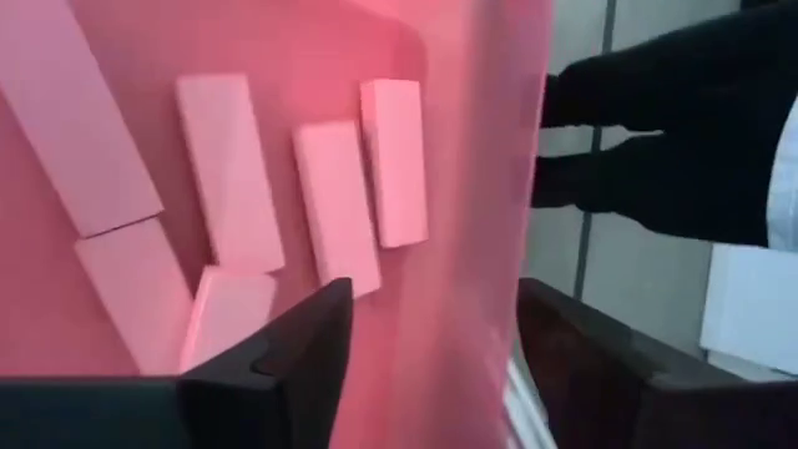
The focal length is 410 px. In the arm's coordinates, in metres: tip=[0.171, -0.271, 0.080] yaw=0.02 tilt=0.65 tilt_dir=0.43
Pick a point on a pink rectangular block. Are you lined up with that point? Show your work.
Pink rectangular block: at (54, 87)
Going straight down, the gripper lands at: (315, 255)
Error right in the image ≈ -0.084 m
Error up in the image ≈ 0.062 m
Image right, in the arm's axes = (cos(yaw), sin(yaw)) = (cos(0.02), sin(0.02)) = (1.000, 0.020)
Image up, in the arm's axes = (-sin(yaw), cos(yaw)) = (-0.020, 1.000)
Move = error right · image right + error up · image up = -0.084 · (1.000, 0.020) + 0.062 · (-0.020, 1.000) = (-0.085, 0.060) m
Target = tip + move = (0.171, -0.271) + (-0.085, 0.060) = (0.086, -0.211) m
Length of the move = √((-0.085)² + 0.060²) = 0.104 m
Lined up (within 0.02 m)? 0.104 ≥ 0.02, so no
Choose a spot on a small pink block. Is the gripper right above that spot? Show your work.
Small pink block: at (220, 125)
Going straight down, the gripper lands at: (315, 255)
Error right in the image ≈ -0.038 m
Error up in the image ≈ 0.053 m
Image right, in the arm's axes = (cos(yaw), sin(yaw)) = (cos(0.02), sin(0.02)) = (1.000, 0.020)
Image up, in the arm's axes = (-sin(yaw), cos(yaw)) = (-0.020, 1.000)
Move = error right · image right + error up · image up = -0.038 · (1.000, 0.020) + 0.053 · (-0.020, 1.000) = (-0.039, 0.052) m
Target = tip + move = (0.171, -0.271) + (-0.039, 0.052) = (0.132, -0.219) m
Length of the move = √((-0.039)² + 0.052²) = 0.065 m
Lined up (within 0.02 m)? 0.065 ≥ 0.02, so no
